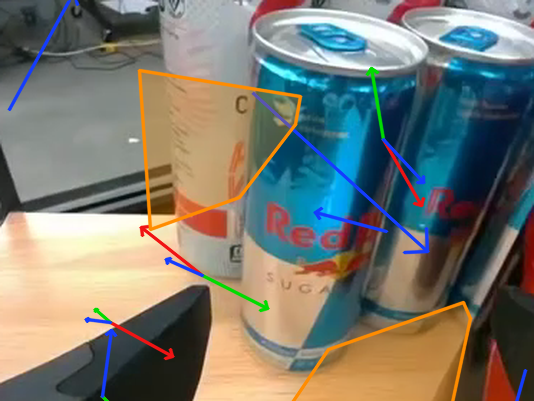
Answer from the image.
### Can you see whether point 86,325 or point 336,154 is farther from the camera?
Point 86,325

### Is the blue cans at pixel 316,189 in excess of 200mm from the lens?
No

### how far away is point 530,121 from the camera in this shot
Approx. 165mm

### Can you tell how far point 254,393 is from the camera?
Approx. 190mm

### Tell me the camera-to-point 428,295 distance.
Approx. 198mm

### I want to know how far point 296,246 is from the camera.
Approx. 155mm

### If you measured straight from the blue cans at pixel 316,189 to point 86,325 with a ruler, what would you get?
Approx. 136mm

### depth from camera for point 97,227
Approx. 268mm

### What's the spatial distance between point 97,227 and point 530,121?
Approx. 222mm

